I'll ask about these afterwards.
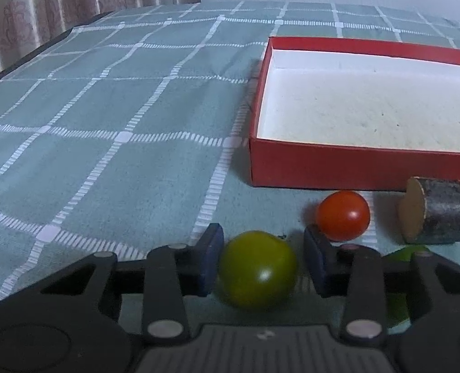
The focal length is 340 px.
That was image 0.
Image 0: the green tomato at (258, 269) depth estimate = 13 centimeters
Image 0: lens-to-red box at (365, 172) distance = 18 centimeters
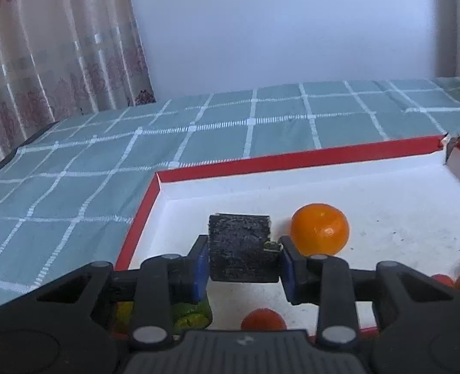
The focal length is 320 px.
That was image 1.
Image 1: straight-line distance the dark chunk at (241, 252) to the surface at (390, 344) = 9 centimeters
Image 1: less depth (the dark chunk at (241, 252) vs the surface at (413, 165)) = The dark chunk at (241, 252)
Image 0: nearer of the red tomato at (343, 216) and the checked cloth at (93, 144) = The red tomato
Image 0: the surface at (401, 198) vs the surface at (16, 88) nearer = The surface at (401, 198)
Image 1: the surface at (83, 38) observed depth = 101 centimeters
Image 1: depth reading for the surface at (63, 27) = 91 centimeters
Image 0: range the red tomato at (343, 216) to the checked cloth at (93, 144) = 19 centimeters
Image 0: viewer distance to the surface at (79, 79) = 35 centimeters
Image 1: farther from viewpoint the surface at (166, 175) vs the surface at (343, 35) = The surface at (343, 35)
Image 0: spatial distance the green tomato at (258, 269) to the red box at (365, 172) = 9 centimeters
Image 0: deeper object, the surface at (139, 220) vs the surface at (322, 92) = The surface at (322, 92)
